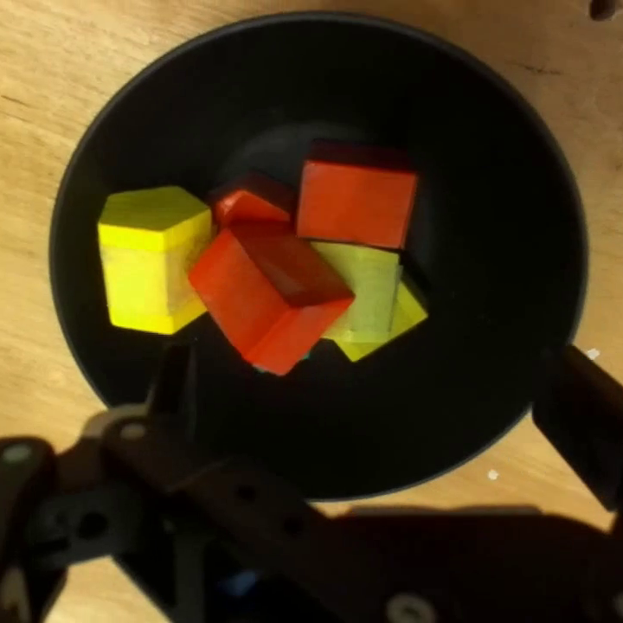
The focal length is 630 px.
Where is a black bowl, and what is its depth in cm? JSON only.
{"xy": [284, 80], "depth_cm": 21.8}
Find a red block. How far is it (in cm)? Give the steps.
Location: (276, 295)
Edges: (214, 239), (316, 341)
Size in pixels = √((316 − 214)² + (341 − 239)²) = 144 px
Real size ≈ 4.8 cm
Depth = focal length × real size / size in pixels = 630 × 4.8 / 144 = 21.0 cm
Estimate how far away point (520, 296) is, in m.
0.221
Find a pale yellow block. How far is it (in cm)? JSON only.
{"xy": [369, 266], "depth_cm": 22.4}
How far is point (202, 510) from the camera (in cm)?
8.7
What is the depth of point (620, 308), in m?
0.263
